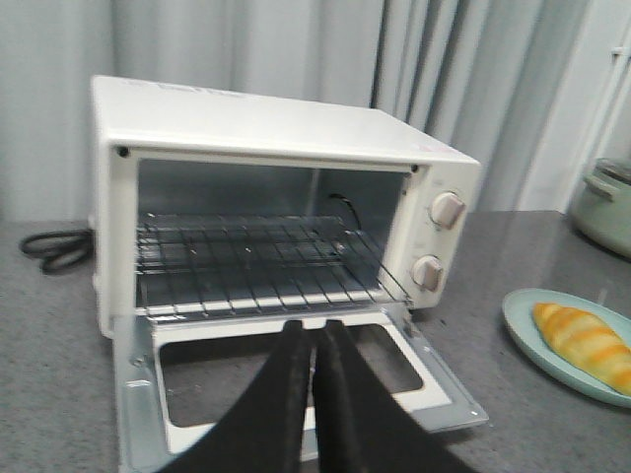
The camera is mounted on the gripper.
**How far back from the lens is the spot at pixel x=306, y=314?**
Close to 476 millimeters.

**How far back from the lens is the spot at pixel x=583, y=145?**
Close to 1012 millimeters.

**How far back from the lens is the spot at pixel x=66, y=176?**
Close to 624 millimeters.

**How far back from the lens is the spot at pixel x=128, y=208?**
Close to 380 millimeters.

